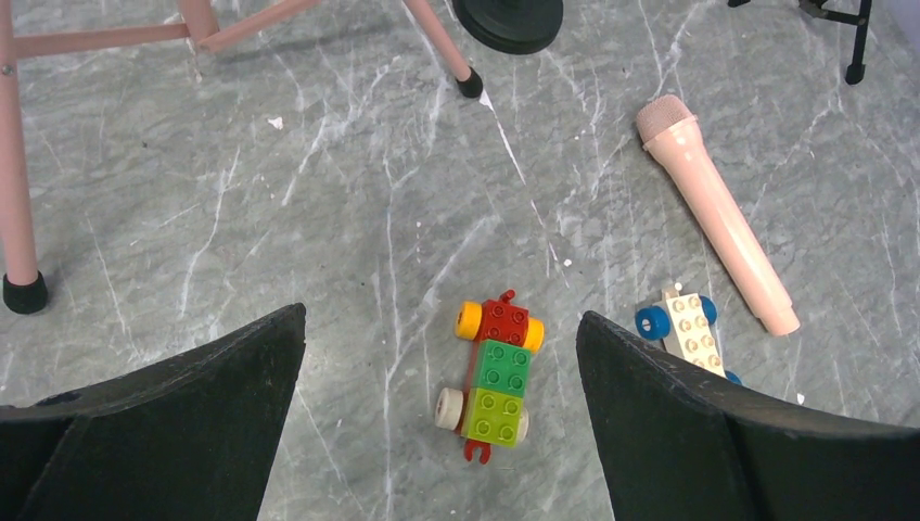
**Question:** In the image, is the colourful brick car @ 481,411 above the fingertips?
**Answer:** nope

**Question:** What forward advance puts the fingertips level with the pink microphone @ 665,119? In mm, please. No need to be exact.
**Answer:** ~275 mm

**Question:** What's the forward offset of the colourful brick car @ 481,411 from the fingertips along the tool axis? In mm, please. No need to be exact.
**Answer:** ~34 mm

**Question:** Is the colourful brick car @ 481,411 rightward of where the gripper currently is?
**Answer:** yep

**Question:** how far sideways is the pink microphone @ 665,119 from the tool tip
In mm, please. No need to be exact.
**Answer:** 184 mm right

